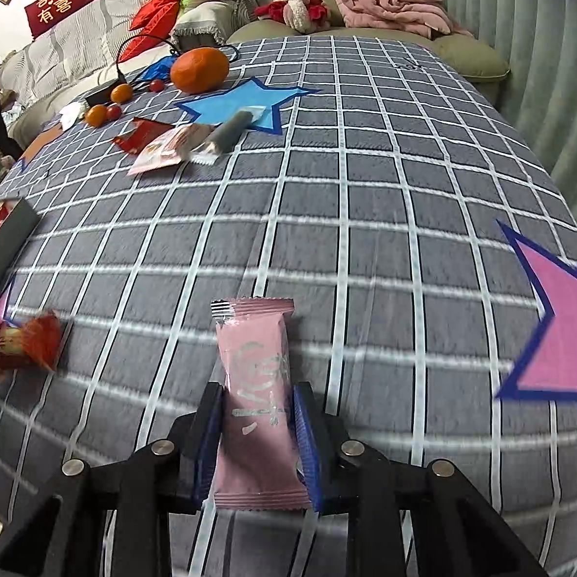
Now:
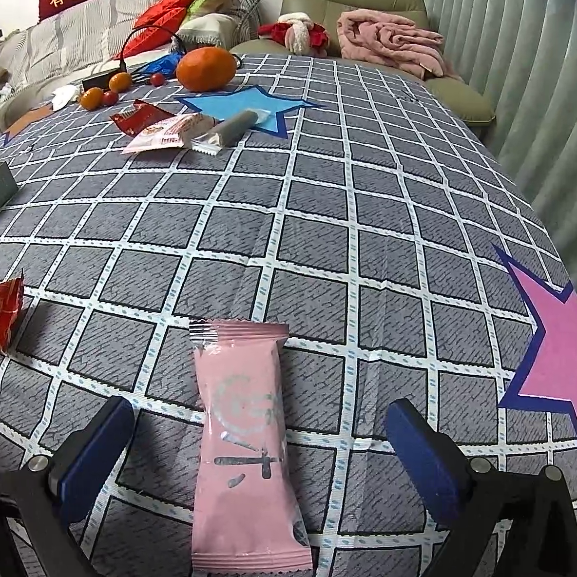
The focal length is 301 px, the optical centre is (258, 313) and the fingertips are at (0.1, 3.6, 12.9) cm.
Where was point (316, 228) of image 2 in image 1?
[306, 231]
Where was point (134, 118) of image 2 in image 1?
[134, 137]
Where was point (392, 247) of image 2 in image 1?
[383, 241]
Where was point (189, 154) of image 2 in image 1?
[189, 166]
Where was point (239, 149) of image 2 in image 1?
[235, 154]
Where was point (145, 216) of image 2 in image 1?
[154, 238]
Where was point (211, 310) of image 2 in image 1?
[213, 318]
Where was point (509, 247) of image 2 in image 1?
[518, 222]
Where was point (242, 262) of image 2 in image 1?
[238, 275]
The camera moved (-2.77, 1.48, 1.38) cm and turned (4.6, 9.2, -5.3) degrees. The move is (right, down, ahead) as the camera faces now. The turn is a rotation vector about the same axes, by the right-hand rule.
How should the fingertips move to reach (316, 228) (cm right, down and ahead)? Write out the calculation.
In image 1: (306, 231)
Lens distortion: small
Without the rotation = (306, 231) rotated by (-4.6, -9.2, 5.3) degrees = (263, 260)
Parallax in x = 263 - 316 = -53 px
Pixels from centre = 263 - 258 = 5 px
Depth = (focal length × move right - pixels from centre × move ahead) / parallax = (301 × (-2.77) - 5 × 1.38) / (-53) = (-833.77 - 6.9) / (-53) = -840.67 / (-53) = 15.9 cm
Right of the camera ≈ 3.2 cm
Down from the camera ≈ -4.7 cm
From the fingertips = (right, down, depth) - fingertips = (3.2, -4.7, 15.9) - (0.1, 3.6, 12.9) = (3.1, -8.3, 3.0) cm
If I closed now, would that point be between the fingertips? no
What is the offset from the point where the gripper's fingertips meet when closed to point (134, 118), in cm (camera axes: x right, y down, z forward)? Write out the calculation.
In image 1: (134, 137)
Lens distortion: too large to triangulate
Depth by eye ≈ 20.9 cm
Right of the camera ≈ -11.0 cm
Down from the camera ≈ -17.3 cm
From the fingertips = (right, down, depth) - fingertips = (-11.0, -17.3, 20.9) - (0.1, 3.6, 12.9) = (-11.1, -20.9, 8.0) cm
If I closed now, would that point be between the fingertips? no
